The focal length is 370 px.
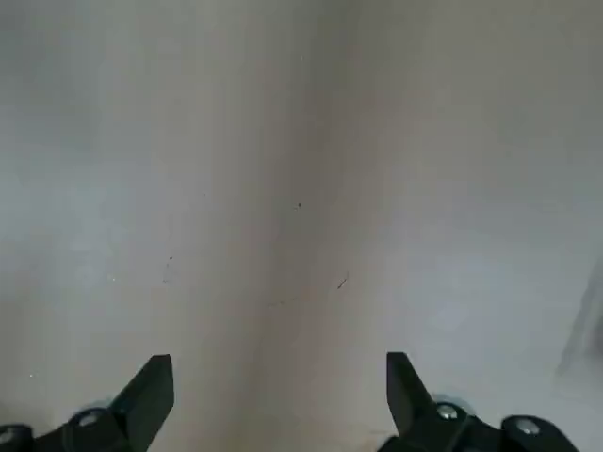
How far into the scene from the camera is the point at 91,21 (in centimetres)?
36.1

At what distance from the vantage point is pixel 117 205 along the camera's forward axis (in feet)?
1.291

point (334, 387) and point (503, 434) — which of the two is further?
point (334, 387)

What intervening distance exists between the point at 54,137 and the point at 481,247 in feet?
1.549

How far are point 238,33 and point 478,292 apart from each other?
1.227ft

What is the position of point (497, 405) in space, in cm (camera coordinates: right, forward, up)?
(23.0, 42.8, -21.1)

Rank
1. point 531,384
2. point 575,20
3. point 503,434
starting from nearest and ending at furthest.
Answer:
point 503,434
point 575,20
point 531,384

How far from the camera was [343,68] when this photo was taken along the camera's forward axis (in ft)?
1.201

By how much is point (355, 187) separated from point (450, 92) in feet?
0.444

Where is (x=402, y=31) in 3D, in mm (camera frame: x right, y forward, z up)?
(99, 359, 194)

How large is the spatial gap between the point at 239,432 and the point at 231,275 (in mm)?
199

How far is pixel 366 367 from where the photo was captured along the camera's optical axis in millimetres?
422

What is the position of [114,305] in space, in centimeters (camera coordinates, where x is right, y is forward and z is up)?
(-21.5, 41.3, -8.9)

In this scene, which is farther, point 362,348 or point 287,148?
point 362,348

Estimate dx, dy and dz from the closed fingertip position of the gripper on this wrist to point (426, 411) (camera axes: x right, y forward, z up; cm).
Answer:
(4.2, -5.9, 0.5)

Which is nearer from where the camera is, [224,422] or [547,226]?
[547,226]

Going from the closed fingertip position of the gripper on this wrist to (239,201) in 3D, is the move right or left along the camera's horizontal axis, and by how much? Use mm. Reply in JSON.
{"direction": "left", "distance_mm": 59}

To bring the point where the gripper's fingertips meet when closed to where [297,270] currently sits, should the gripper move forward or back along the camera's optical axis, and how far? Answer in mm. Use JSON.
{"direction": "forward", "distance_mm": 248}

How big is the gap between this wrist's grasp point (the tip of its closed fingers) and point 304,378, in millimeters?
297

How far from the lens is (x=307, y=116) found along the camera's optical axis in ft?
1.229

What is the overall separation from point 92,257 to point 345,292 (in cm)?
28.4

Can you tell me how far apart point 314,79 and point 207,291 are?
0.254 meters

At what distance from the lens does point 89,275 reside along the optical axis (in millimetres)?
407

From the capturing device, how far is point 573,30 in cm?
35.7

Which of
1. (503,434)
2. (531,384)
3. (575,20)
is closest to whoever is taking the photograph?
(503,434)

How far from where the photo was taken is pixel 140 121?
1.238 ft

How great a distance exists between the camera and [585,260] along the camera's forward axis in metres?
0.397
